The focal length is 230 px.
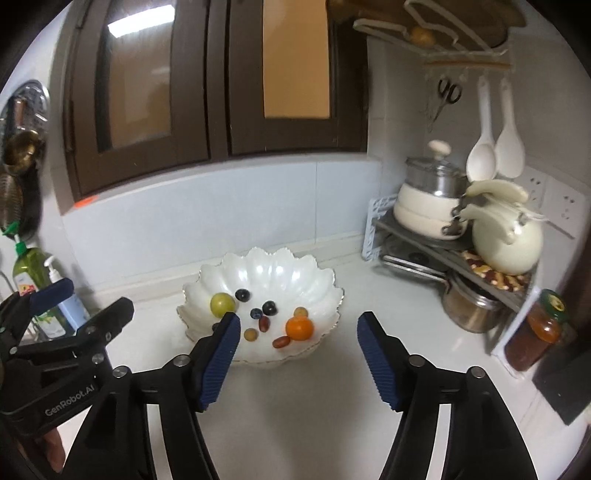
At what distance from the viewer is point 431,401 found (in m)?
0.052

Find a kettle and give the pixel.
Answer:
[506, 240]

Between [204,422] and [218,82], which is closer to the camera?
[204,422]

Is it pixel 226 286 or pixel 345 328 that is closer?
pixel 345 328

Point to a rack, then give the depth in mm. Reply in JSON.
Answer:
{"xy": [443, 255], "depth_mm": 357}

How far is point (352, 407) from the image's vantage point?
26.0 centimetres

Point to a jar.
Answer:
[536,332]

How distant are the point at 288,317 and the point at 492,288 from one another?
36.8cm

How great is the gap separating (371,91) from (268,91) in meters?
0.265

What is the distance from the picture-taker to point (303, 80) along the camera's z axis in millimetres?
424

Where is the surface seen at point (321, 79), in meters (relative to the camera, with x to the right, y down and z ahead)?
(0.056, -0.428, 0.438)

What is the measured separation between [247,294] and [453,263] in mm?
393

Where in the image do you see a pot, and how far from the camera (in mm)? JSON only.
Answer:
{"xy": [429, 207], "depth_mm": 376}

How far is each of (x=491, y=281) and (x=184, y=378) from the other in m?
0.422

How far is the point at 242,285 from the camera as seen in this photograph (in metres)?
0.469

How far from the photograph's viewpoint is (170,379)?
0.200 ft

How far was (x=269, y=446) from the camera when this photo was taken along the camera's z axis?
0.691 feet

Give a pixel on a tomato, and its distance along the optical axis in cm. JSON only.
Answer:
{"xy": [299, 328], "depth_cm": 34.2}

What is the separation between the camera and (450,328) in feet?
1.195

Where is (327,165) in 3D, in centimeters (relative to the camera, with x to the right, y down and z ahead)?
(6.2, -19.2, 47.1)

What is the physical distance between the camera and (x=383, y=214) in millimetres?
506

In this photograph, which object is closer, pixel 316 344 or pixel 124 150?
pixel 316 344
